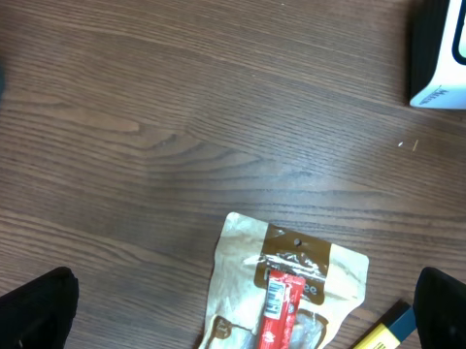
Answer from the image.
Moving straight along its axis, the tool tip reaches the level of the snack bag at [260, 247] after 18 cm.
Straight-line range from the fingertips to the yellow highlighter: 29 cm.
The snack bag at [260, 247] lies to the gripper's right.
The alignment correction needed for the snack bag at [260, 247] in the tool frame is 2 cm right and 13 cm down.
